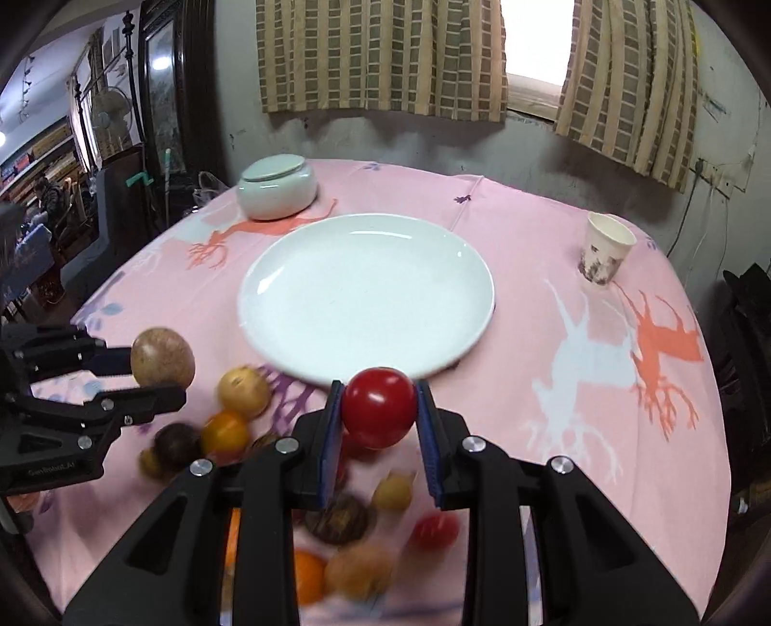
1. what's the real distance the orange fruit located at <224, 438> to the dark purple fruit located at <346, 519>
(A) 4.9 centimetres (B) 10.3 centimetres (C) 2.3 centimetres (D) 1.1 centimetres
(B) 10.3 centimetres
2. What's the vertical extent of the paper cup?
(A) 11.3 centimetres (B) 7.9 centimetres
(B) 7.9 centimetres
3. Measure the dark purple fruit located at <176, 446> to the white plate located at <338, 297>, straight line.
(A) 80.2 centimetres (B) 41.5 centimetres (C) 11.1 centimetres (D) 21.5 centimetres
(D) 21.5 centimetres
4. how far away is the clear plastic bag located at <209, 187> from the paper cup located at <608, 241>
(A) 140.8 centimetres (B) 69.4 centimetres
(A) 140.8 centimetres
